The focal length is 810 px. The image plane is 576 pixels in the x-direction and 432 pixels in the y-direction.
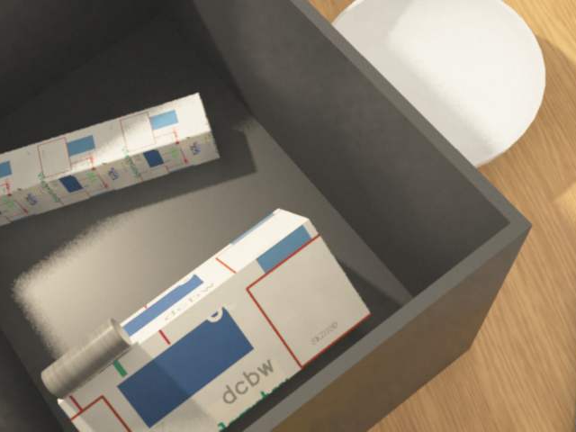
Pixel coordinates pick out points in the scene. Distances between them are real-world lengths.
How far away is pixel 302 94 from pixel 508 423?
0.253 m

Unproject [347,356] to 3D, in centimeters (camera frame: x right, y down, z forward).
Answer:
(2.5, 5.8, 33.5)

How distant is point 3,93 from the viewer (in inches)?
24.93

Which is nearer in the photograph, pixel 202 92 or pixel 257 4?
pixel 257 4

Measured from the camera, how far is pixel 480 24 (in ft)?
2.058

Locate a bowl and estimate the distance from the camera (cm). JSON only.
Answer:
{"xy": [454, 66], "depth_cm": 63.7}

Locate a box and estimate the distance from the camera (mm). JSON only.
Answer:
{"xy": [224, 335], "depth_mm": 484}

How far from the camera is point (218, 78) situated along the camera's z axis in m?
0.653

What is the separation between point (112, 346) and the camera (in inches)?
17.75

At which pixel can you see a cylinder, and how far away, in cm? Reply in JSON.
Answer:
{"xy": [86, 359], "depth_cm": 45.0}

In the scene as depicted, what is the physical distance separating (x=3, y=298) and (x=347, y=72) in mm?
333

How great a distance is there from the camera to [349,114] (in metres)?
0.442

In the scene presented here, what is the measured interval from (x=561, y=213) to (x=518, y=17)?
5.82 inches

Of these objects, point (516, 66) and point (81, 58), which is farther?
point (81, 58)

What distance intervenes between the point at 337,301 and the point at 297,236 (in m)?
0.050

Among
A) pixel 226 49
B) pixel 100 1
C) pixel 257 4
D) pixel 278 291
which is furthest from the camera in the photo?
pixel 100 1

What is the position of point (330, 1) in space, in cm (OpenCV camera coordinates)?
(3.6, -18.0, 67.7)

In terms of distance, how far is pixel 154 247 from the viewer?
59.8 cm

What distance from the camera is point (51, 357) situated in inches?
22.48

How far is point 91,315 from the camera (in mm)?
581
